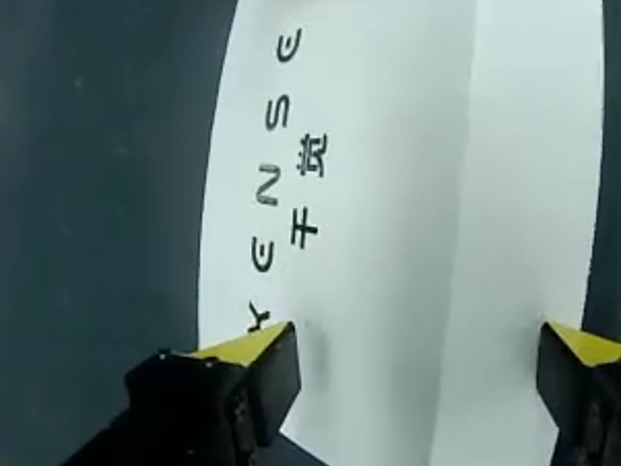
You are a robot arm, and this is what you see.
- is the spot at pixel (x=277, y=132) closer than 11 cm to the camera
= No.
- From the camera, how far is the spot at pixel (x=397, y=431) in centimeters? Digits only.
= 11.5
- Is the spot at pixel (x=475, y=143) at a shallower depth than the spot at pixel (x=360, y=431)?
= Yes.
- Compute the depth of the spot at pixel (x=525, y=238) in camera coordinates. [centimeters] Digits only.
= 10.4
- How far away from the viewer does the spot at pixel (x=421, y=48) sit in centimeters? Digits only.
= 11.4
